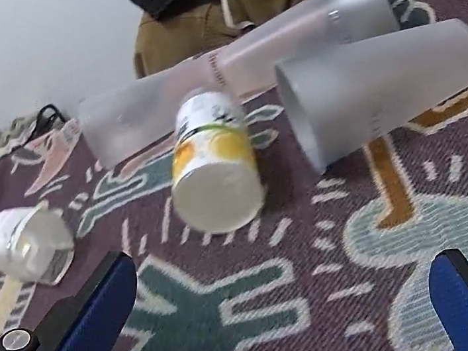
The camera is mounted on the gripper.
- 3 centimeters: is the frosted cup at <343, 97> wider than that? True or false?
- True
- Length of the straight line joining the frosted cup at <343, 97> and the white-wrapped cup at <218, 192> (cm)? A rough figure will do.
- Approximately 10 centimeters
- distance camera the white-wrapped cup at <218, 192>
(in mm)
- Approximately 272 millimeters
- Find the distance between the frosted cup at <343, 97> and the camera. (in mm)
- Approximately 259 millimeters
